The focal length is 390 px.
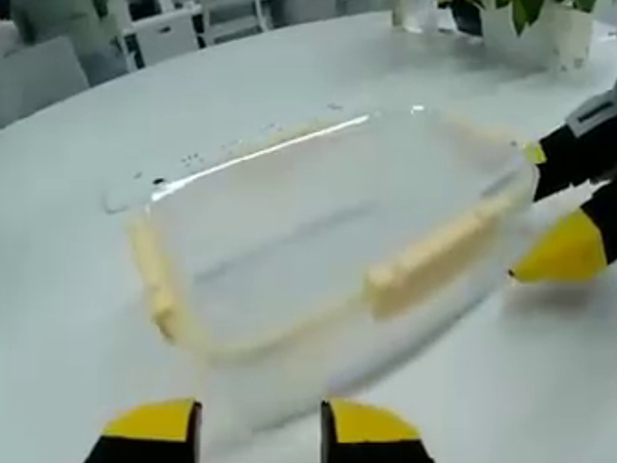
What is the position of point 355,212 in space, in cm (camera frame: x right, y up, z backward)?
(3.2, 1.3, -26.0)

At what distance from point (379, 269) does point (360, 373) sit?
6.7 cm

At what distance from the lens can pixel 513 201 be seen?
0.490ft

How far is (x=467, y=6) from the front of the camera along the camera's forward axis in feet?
2.009

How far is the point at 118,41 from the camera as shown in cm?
204.6

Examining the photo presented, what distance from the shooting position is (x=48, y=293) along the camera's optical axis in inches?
9.01

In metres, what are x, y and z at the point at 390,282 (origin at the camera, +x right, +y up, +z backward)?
(0.026, -0.016, -0.123)

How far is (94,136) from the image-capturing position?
0.466 meters

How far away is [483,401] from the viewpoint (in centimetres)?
15.0

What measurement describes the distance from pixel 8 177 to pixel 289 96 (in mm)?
406

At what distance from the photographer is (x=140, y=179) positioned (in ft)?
1.125

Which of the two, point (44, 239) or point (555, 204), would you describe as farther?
point (44, 239)

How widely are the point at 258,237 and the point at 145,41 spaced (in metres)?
2.704

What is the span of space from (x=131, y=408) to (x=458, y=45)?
736mm

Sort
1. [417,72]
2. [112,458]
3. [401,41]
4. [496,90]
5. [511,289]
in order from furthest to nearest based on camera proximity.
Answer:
[401,41]
[417,72]
[496,90]
[511,289]
[112,458]

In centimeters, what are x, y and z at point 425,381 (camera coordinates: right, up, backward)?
(5.5, -6.8, -16.4)

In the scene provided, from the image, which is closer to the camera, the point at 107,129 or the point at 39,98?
the point at 107,129

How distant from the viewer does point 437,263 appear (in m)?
0.132

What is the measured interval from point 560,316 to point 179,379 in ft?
0.670

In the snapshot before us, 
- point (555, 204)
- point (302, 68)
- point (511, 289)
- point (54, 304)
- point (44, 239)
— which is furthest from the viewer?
point (302, 68)

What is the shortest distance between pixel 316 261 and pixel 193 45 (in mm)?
2804

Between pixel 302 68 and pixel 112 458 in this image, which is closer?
pixel 112 458

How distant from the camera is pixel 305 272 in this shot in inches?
8.72
